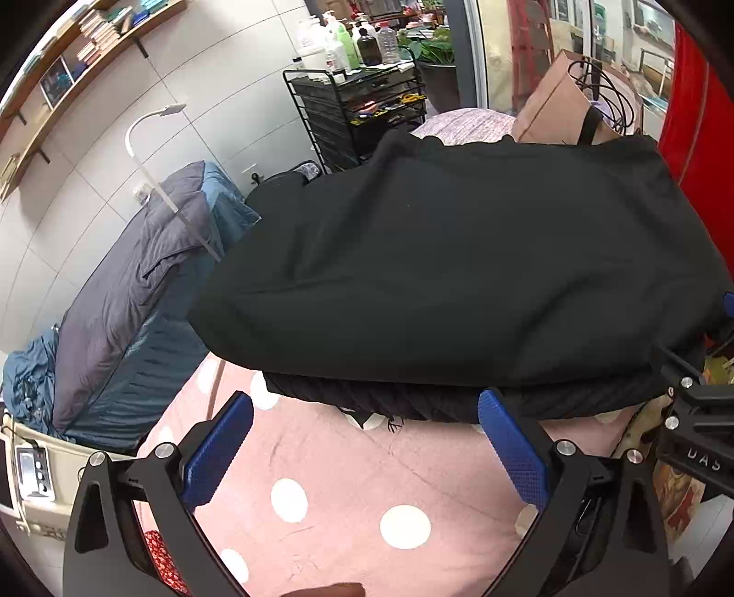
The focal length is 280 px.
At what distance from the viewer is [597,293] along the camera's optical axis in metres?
0.189

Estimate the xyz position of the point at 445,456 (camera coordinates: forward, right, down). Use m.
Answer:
(0.365, 0.118, 0.217)

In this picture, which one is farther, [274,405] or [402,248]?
[274,405]

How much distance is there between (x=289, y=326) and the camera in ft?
0.903

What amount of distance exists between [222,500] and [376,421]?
0.344 metres

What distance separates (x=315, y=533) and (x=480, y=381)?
36.2 centimetres

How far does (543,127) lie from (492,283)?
50.5 centimetres

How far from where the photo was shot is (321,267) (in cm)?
30.6

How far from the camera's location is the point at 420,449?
14.95 inches

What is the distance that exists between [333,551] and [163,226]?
105.3cm

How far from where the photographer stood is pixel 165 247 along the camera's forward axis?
0.743m

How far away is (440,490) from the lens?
0.342 m

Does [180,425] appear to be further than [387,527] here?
Yes

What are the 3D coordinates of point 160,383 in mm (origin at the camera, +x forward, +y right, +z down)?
(1048, -977, 353)

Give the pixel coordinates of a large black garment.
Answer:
[450, 267]

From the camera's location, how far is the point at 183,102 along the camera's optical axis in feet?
2.912

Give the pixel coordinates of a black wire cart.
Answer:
(363, 110)

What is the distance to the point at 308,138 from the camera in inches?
57.12

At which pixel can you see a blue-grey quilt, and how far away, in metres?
(137, 299), 0.743 metres

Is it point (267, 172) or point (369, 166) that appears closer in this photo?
point (369, 166)
